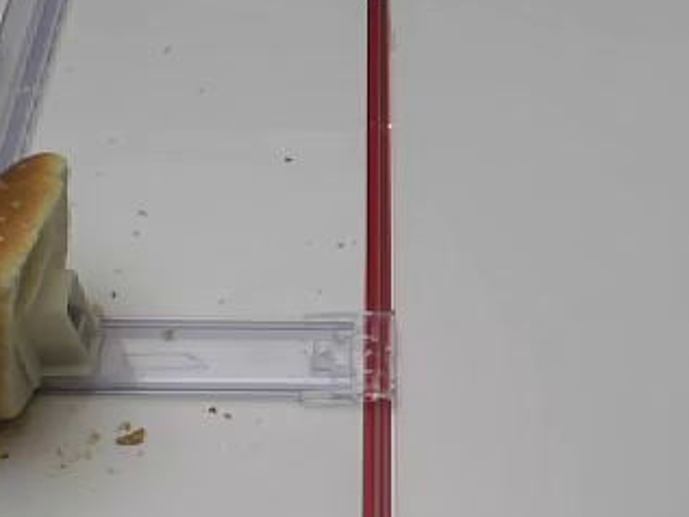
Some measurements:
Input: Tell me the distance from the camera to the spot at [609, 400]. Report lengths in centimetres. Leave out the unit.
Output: 39
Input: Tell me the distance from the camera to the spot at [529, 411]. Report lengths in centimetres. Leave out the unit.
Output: 39
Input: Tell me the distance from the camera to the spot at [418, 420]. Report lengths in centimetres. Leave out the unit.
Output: 39
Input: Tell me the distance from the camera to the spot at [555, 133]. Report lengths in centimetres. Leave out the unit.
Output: 49
